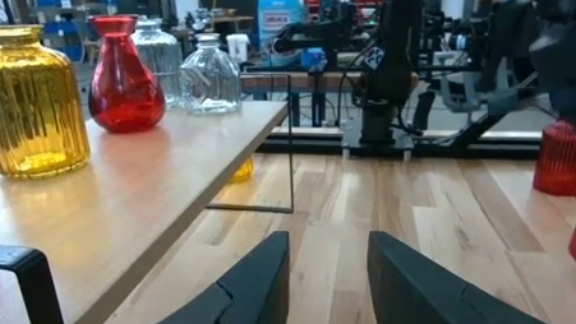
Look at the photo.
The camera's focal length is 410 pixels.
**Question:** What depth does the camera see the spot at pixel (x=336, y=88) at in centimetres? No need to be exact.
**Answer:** 186

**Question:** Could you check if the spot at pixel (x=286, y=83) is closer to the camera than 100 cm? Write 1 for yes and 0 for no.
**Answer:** 0

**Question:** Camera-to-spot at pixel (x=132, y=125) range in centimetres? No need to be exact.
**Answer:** 38

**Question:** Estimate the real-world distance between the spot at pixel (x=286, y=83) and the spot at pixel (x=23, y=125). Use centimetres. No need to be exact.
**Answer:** 166

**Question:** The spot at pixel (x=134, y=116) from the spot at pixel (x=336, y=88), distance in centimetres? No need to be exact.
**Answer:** 156

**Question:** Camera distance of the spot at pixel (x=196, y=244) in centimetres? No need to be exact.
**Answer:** 48

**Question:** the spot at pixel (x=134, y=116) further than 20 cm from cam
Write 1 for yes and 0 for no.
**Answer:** 1

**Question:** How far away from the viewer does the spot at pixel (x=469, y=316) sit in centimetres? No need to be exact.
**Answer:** 6

